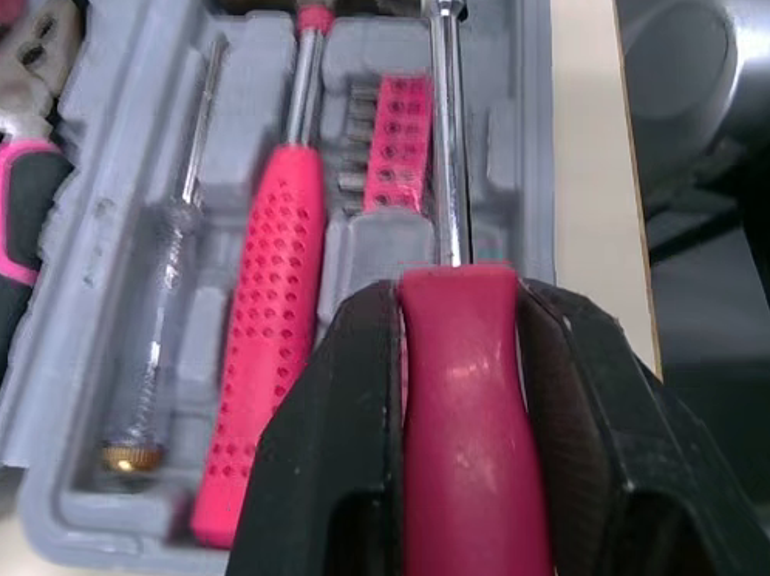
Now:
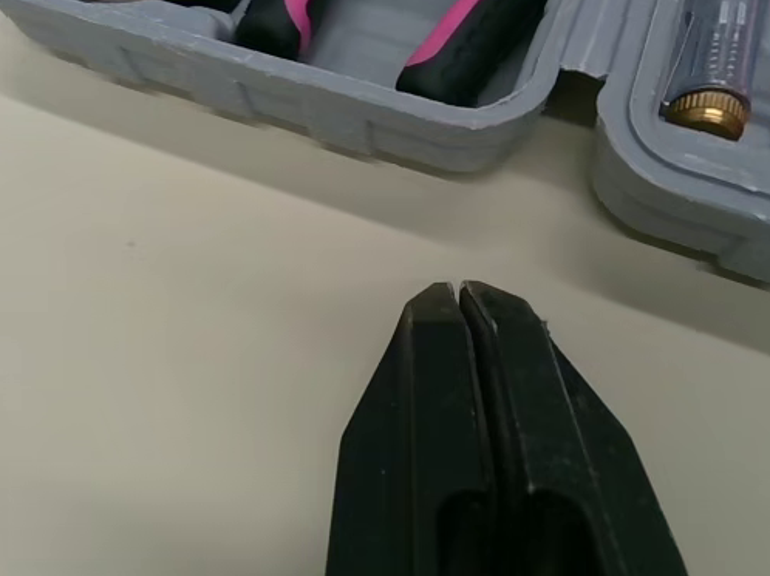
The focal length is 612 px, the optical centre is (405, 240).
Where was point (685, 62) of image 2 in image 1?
[119, 408]
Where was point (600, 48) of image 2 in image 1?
[30, 437]
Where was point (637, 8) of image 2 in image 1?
[56, 393]
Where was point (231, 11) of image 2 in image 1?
out of view
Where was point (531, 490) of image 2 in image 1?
out of view
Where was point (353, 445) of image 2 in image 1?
on the gripper
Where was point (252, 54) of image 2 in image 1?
out of view
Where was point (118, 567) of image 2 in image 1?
out of view
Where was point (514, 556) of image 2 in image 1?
out of view
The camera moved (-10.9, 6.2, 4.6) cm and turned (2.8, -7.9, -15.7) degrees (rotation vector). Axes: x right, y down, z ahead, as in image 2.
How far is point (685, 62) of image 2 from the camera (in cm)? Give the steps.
Same point in image 1: (119, 408)
Lens distortion: small
Without the rotation = (119, 408) rotated by (-2.8, 7.9, 15.7) degrees = (176, 361)
Disparity in x = 176 - 685 = -509 px
Pixels from centre = 176 - 405 = -229 px
Depth = (focal length * move right - pixels from centre * move ahead) / disparity = (612 * (-10.9) - (-229) * 4.6) / (-509) = (-6670.8 - (-1053.4)) / (-509) = -5617.4 / (-509) = 11.0 cm
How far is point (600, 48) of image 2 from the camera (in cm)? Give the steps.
Same point in image 1: (30, 437)
Lens distortion: small
Without the rotation = (30, 437) rotated by (-2.8, 7.9, 15.7) degrees = (94, 362)
Disparity in x = 94 - 600 = -506 px
Pixels from centre = 94 - 405 = -311 px
Depth = (focal length * move right - pixels from centre * move ahead) / disparity = (612 * (-10.9) - (-311) * 4.6) / (-506) = (-6670.8 - (-1430.6)) / (-506) = -5240.2 / (-506) = 10.4 cm
